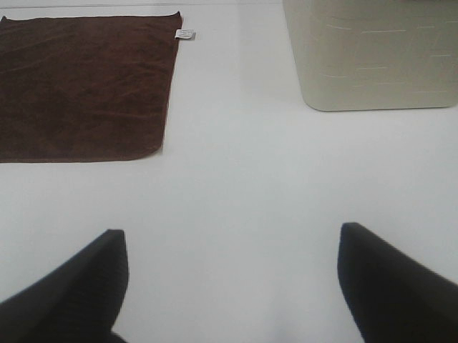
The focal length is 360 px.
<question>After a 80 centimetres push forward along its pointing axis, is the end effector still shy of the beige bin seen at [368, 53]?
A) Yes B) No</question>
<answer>B</answer>
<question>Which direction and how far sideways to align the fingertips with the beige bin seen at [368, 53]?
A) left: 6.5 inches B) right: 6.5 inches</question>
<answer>B</answer>
